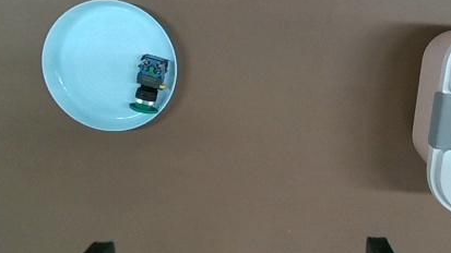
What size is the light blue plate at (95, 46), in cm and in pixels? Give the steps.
True size ≈ 18.5 cm
Opposite edges: (42, 64), (176, 64)
Size in pixels = 176 − 42 = 134 px
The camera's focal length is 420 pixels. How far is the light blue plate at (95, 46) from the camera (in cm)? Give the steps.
Depth = focal length × true size / size in pixels = 420 × 18.5 / 134 = 58.0 cm
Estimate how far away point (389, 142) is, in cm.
63.8
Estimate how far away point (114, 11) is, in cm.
58.6
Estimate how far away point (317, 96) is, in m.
0.620
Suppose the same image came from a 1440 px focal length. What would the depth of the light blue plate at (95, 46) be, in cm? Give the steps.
Depth = focal length × true size / size in pixels = 1440 × 18.5 / 134 = 198.8 cm
